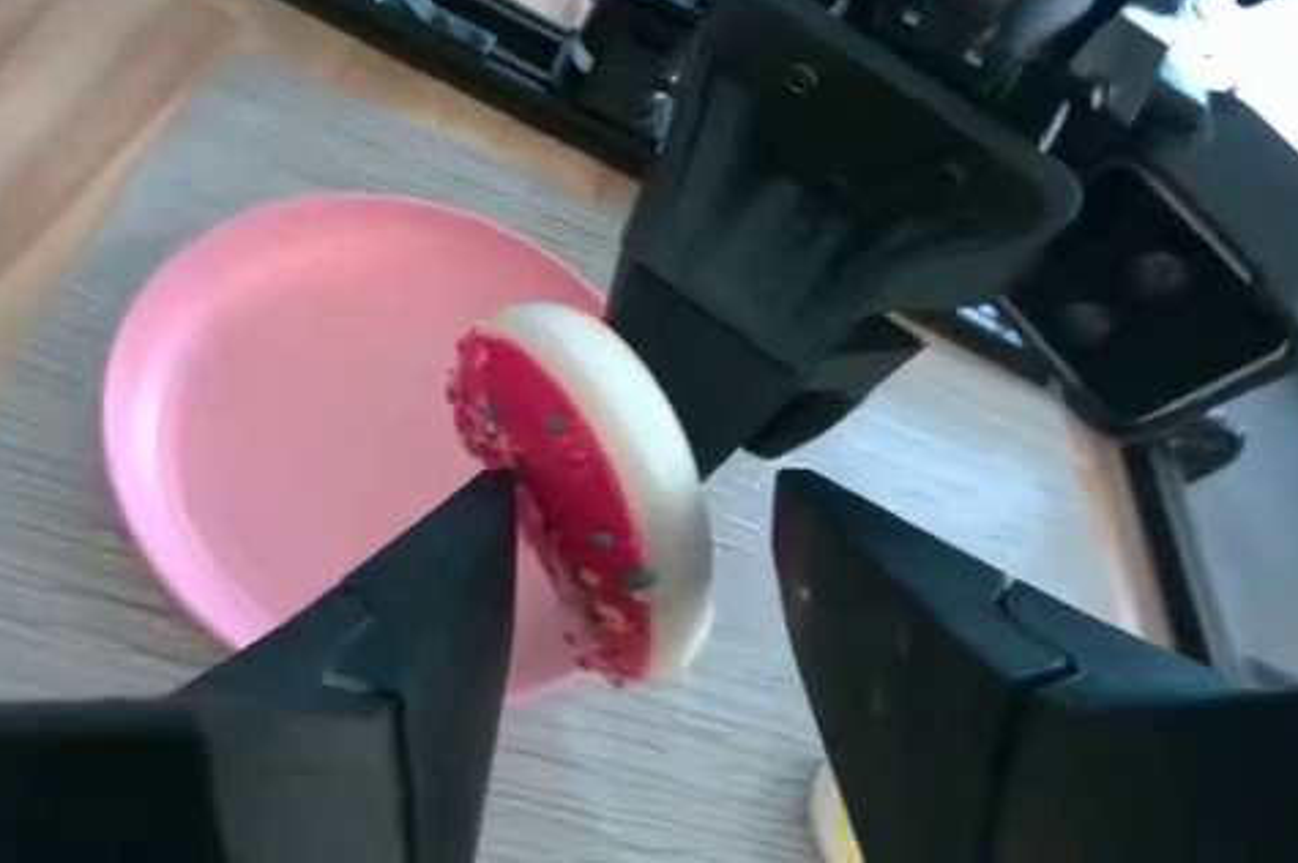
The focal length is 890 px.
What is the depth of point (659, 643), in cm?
10.9
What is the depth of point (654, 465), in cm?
10.4
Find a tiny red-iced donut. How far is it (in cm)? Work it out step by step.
Location: (569, 421)
Edges: (507, 309), (690, 657)
Span in the image = √((690 - 507)² + (657 - 309)²) = 393 px
True span ≈ 4.9 cm
Depth = focal length · true span / span in the image = 890 · 4.9 / 393 = 11.1 cm
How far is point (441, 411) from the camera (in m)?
0.331
